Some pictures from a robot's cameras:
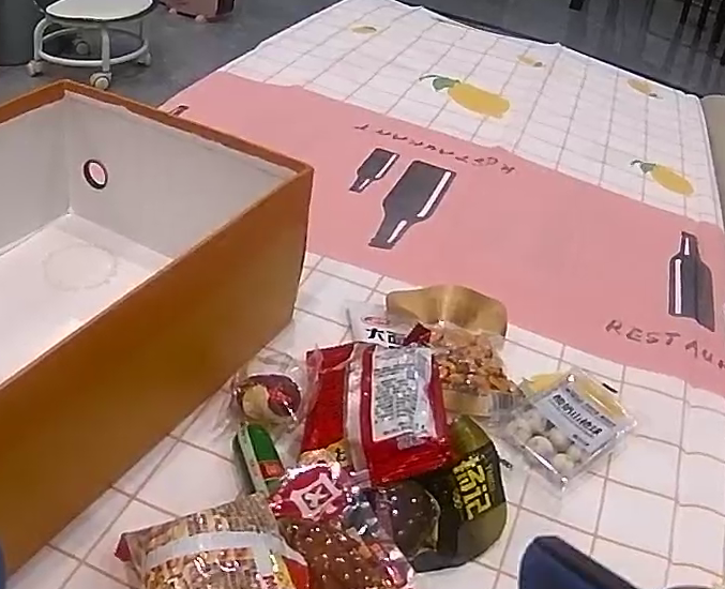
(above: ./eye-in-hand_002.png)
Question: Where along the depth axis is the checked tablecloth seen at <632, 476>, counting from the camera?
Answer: It's about 0.478 meters away.

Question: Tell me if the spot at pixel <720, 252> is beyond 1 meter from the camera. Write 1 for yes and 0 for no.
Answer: 0

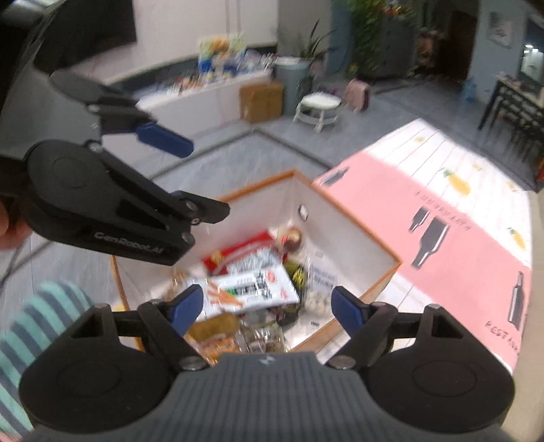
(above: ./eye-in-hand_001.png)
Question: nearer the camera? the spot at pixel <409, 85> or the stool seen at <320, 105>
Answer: the stool seen at <320, 105>

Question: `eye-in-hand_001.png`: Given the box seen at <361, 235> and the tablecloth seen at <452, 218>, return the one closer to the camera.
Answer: The box is nearer.

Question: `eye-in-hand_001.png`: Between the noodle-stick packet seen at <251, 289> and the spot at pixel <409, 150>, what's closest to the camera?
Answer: Going with the noodle-stick packet seen at <251, 289>.

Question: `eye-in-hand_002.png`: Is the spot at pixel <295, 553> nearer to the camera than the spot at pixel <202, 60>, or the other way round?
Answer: the spot at pixel <295, 553>

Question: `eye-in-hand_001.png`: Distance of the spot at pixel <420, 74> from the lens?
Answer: 3.335 meters or so.

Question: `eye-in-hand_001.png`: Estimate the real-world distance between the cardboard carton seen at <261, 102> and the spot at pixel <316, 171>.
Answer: Approximately 0.672 meters.

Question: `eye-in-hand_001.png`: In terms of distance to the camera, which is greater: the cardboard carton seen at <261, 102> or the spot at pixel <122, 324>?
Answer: The cardboard carton seen at <261, 102> lies farther out.

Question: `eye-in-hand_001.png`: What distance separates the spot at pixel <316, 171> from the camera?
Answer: 1.254 meters from the camera.

